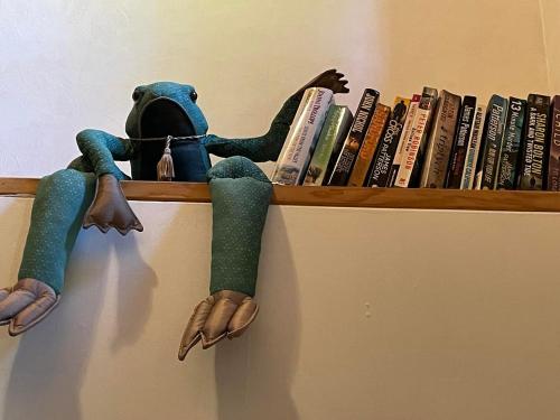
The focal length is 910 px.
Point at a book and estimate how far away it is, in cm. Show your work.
Pixel: (417, 140)
Edge pixels: (403, 187), (431, 89)
Apparent size = sqrt((431 - 403)^2 + (187 - 89)^2) = 102 px
Physical size ≈ 19.5 cm
Depth = focal length * physical size / apparent size = 910 * 19.5 / 102 = 174.0 cm
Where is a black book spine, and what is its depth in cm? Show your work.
Pixel: (354, 138)
Edge pixels: (336, 185), (374, 90)
Apparent size = sqrt((374 - 336)^2 + (185 - 90)^2) = 102 px
Physical size ≈ 19.7 cm
Depth = focal length * physical size / apparent size = 910 * 19.7 / 102 = 175.8 cm
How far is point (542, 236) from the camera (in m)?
1.609
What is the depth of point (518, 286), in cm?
158.4
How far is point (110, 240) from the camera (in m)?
1.615
